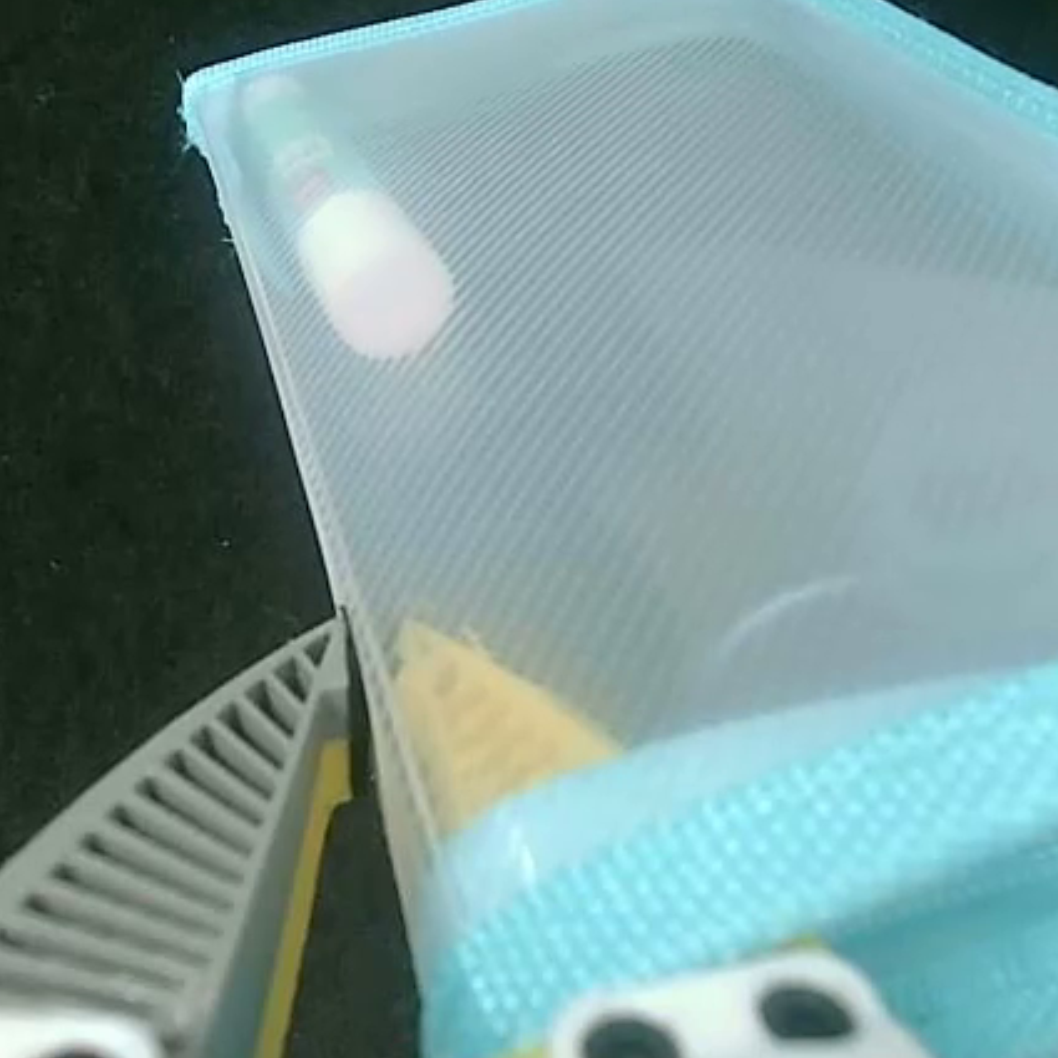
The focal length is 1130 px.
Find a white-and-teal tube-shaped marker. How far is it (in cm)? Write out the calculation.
Pixel: (382, 285)
Opposite edges: (249, 86), (423, 347)
Apparent size = √((423 − 249)² + (347 − 86)²) = 314 px
Physical size ≈ 6.4 cm
Depth = focal length × physical size / apparent size = 1130 × 6.4 / 314 = 23.0 cm
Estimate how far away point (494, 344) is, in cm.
21.1
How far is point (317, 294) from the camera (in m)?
0.215
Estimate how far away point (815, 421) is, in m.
0.201
